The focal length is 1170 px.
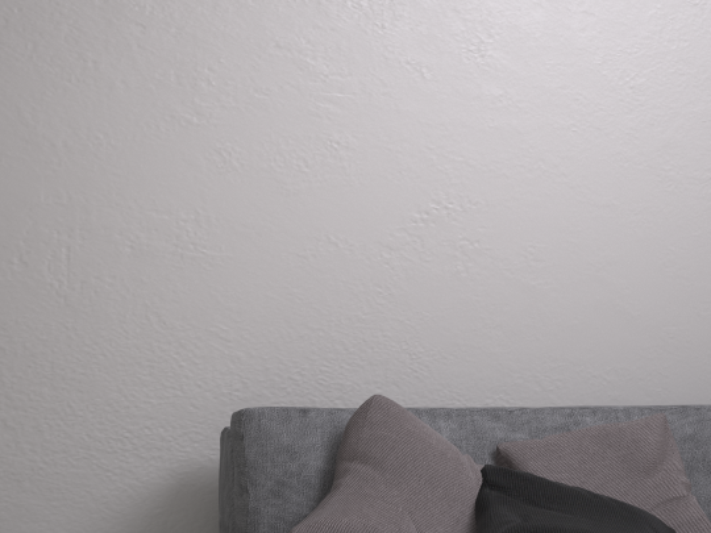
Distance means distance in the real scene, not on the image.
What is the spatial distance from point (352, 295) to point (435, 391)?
304 mm

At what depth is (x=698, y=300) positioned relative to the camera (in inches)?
116

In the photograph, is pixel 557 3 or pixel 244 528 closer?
pixel 244 528

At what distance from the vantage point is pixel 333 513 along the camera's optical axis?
2069mm

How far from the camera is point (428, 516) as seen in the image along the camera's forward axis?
6.92ft

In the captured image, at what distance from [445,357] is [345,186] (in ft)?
1.53

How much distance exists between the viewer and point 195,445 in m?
2.56

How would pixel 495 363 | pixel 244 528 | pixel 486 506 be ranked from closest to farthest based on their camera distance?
pixel 486 506
pixel 244 528
pixel 495 363

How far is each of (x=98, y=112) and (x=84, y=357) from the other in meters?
0.52

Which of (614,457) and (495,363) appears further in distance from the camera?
(495,363)

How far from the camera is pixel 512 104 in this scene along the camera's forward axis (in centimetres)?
281

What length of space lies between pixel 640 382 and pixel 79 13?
5.22 feet

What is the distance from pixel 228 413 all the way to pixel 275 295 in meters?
0.28

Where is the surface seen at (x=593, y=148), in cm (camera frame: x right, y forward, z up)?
(59, 287, 29)

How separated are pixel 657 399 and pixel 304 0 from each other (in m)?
1.31

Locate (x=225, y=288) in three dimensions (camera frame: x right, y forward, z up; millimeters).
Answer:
(-286, 2593, -49)

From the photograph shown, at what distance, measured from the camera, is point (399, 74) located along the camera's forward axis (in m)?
2.73

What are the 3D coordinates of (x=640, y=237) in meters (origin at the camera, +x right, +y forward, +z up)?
(0.72, 2.90, 0.07)

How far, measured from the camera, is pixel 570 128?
2.85 m

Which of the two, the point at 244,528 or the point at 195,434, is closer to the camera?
the point at 244,528

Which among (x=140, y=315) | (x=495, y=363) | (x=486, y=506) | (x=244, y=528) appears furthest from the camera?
(x=495, y=363)

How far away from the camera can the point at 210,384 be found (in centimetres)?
258

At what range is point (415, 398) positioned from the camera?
8.91 feet
